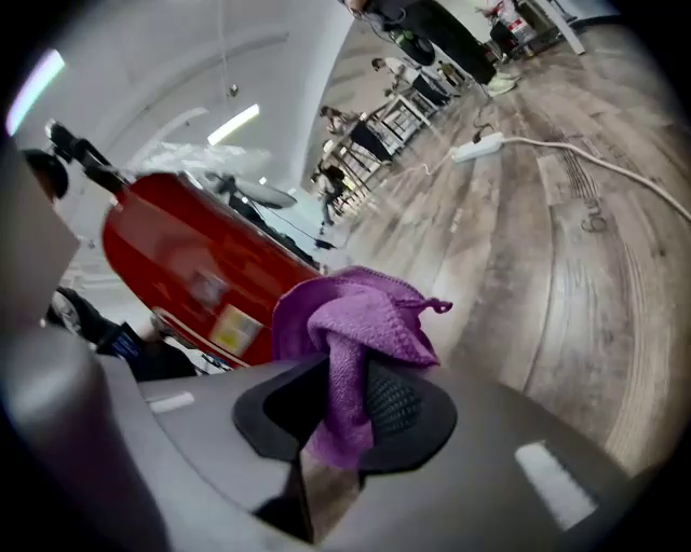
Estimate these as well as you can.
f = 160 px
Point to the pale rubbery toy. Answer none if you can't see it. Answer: none
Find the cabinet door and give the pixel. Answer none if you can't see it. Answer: none
